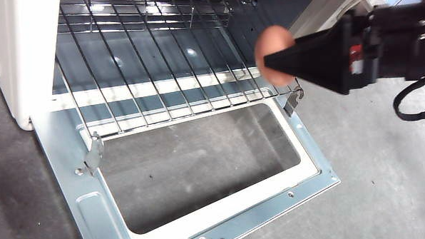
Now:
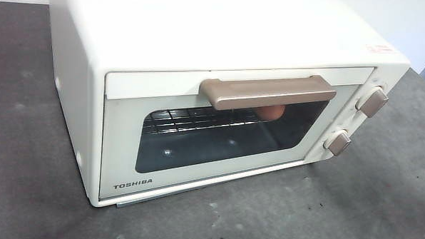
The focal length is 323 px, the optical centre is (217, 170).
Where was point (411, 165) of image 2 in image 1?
[366, 89]
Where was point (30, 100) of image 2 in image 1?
out of view
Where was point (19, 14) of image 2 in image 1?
out of view
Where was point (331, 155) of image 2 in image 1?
hidden
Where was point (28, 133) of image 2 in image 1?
out of view
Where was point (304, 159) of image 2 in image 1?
hidden
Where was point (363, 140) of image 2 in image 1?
hidden
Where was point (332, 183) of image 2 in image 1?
hidden
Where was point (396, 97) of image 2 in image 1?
hidden
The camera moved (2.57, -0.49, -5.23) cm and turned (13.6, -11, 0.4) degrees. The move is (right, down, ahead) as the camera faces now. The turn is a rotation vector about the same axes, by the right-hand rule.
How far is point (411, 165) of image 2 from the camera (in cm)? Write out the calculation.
Match in image 1: (366, 89)
Lens distortion: small
Without the rotation = (366, 89) rotated by (-13.6, 11, -0.4) degrees = (443, 162)
Shift in x = 443 − 411 = 32 px
Pixels from centre = 443 − 217 = 226 px
Depth = (focal length × move right − pixels from centre × move ahead) ÷ shift = (323 × 2.57 − 226 × (-5.23)) ÷ 32 = (830.11 − (-1181.98)) ÷ 32 = 2012.09 ÷ 32 = 62.9 cm
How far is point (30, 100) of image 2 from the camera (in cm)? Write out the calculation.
Match in image 1: out of view, so can't triangulate
Estimated depth ≈ 44.1 cm
